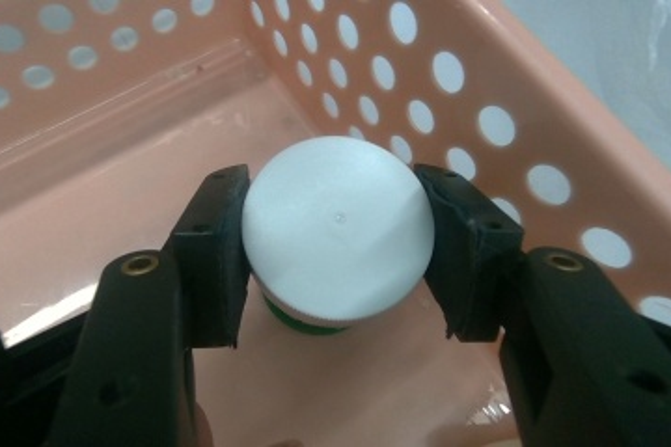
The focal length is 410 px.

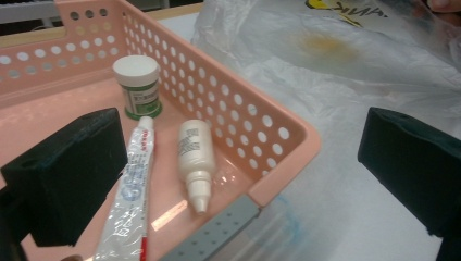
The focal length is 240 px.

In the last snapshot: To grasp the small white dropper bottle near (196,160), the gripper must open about 2.9 cm.
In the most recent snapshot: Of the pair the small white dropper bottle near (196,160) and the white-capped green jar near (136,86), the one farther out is the white-capped green jar.
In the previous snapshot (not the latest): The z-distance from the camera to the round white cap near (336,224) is 7.7 cm.
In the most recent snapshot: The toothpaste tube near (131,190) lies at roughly 17.5 cm from the camera.
